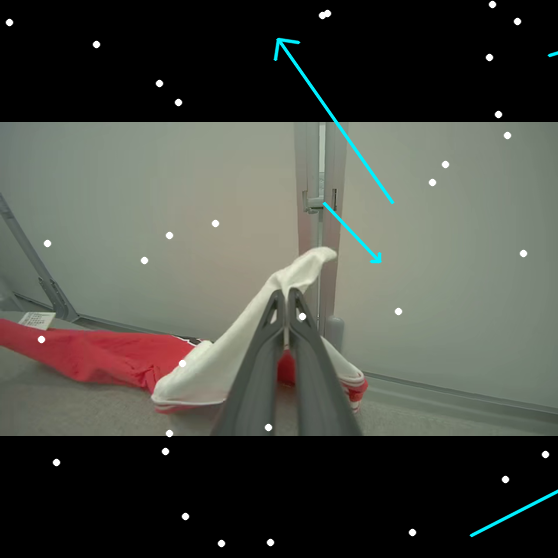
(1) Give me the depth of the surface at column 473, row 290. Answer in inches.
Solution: 14 inches
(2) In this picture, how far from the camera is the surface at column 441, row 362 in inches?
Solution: 17 inches
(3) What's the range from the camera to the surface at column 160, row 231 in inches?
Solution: 19 inches
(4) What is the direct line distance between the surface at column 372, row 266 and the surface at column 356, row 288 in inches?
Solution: 2 inches
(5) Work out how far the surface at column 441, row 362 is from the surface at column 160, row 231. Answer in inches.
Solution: 27 inches
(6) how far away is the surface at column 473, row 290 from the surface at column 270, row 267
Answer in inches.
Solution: 14 inches
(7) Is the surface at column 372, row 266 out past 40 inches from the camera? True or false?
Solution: false
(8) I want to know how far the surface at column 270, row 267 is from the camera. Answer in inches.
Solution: 18 inches
